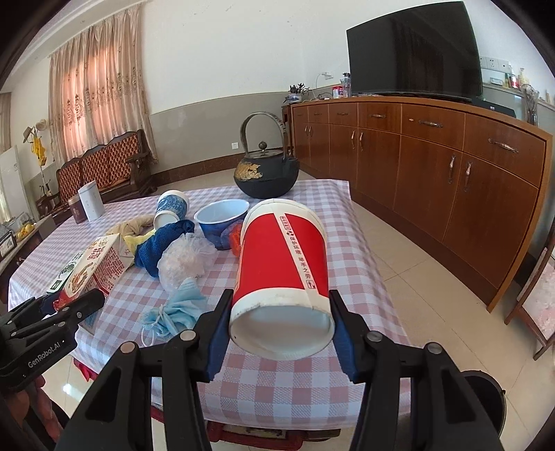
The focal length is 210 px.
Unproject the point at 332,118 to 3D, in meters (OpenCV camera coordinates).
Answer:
(0.403, -0.924, 1.408)

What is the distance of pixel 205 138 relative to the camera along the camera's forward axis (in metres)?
2.380

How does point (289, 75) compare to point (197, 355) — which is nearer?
point (197, 355)

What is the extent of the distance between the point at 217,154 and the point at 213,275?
2648mm

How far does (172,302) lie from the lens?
18.7cm

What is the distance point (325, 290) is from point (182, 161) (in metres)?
2.866

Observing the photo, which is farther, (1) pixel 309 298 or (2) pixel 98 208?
(2) pixel 98 208

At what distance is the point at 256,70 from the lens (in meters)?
2.081

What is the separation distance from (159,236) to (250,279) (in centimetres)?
25.9

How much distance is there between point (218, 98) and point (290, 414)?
2887 millimetres

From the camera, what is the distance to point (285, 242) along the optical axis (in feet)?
0.365

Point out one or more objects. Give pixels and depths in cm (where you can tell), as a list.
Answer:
- red paper cup (283, 264): 9.9 cm
- dark bin (486, 399)

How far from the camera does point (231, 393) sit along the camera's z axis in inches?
5.34

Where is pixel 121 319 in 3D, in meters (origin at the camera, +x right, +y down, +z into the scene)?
(-0.200, 0.101, 0.200)

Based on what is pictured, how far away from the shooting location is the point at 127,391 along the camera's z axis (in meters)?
0.040

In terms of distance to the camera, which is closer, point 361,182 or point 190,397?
point 190,397

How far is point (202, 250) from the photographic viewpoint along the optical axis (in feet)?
0.839

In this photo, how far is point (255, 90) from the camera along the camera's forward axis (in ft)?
7.310
